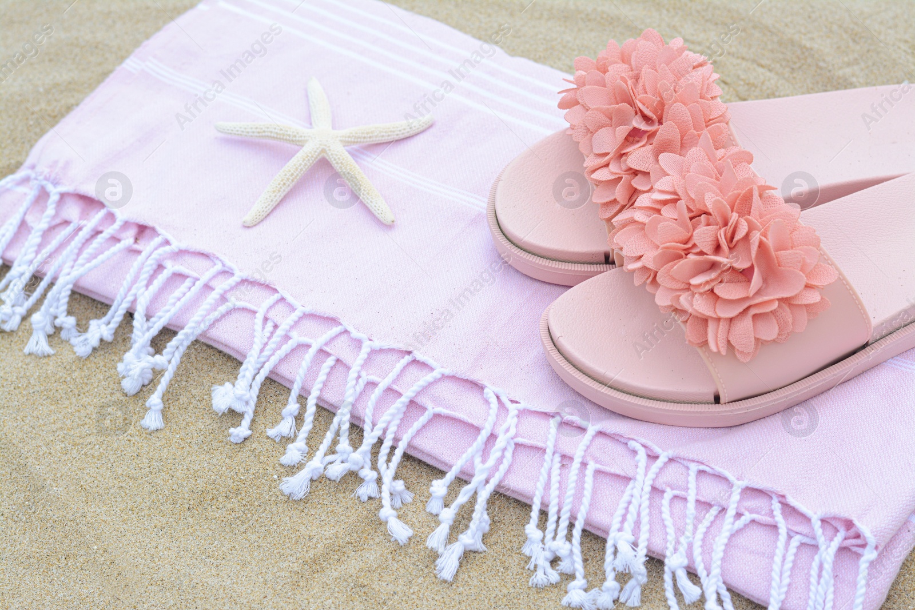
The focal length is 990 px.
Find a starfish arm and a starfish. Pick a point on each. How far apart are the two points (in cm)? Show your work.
Starfish arm: pixel (384, 132), depth ≈ 48.8 cm
Starfish: pixel (325, 149), depth ≈ 47.7 cm
Difference across the image ≈ 3.0 cm
Depth difference = 48.8 - 47.7 = 1.1 cm
Distance = sqrt(difference across the image^2 + depth difference^2) = sqrt(3.0^2 + 1.1^2) = 3.2 cm
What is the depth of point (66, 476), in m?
0.42
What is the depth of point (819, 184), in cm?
43.6
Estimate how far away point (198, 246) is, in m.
0.46
